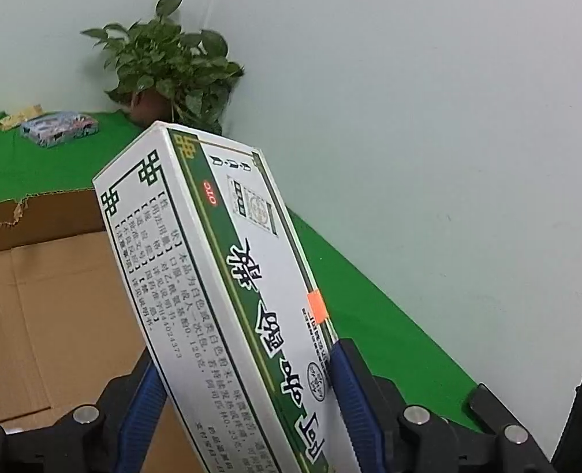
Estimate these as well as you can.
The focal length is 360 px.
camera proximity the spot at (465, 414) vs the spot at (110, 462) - the spot at (110, 462)
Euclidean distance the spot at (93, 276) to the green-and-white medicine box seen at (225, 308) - 29 cm
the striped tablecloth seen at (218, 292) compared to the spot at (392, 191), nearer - striped tablecloth not found
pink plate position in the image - no pink plate visible
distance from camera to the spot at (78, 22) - 71 cm
